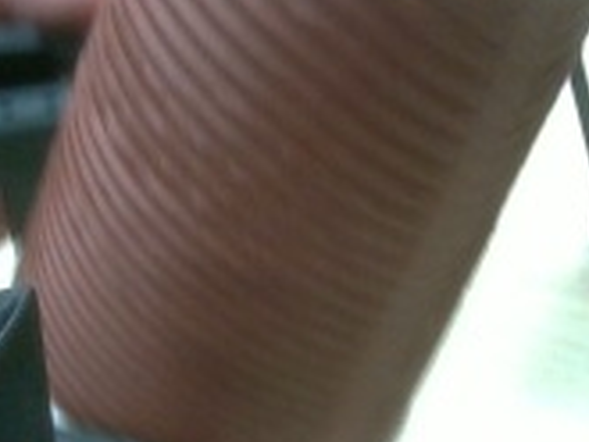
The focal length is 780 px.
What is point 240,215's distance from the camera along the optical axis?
4.59 inches

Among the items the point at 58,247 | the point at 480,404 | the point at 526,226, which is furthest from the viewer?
the point at 526,226

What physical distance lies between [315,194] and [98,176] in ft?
0.12

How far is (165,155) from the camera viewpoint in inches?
4.60

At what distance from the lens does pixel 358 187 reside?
0.373 feet

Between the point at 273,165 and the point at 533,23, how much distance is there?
41 millimetres

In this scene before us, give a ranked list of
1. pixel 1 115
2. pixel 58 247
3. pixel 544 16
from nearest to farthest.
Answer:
pixel 544 16, pixel 58 247, pixel 1 115

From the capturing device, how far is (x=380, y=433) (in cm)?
14.2

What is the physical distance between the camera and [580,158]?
364mm

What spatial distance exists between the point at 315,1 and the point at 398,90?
1.6 centimetres

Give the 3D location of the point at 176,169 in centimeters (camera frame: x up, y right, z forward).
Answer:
(0.8, -1.7, 11.7)

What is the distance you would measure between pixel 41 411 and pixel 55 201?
0.05m

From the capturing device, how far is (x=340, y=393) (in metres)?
0.13

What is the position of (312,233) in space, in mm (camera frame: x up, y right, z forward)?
(-2, 3, 117)

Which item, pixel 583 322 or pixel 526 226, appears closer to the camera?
pixel 583 322

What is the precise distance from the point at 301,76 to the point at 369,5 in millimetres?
13

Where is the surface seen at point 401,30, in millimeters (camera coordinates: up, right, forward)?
(25, 14, 102)

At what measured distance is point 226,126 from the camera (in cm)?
11.2

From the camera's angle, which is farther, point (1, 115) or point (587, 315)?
point (587, 315)

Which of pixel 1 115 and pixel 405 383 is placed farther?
pixel 1 115

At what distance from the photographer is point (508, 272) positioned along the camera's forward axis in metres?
0.32

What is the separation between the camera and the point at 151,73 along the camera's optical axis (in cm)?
11.5

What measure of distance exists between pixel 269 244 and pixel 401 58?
34 millimetres
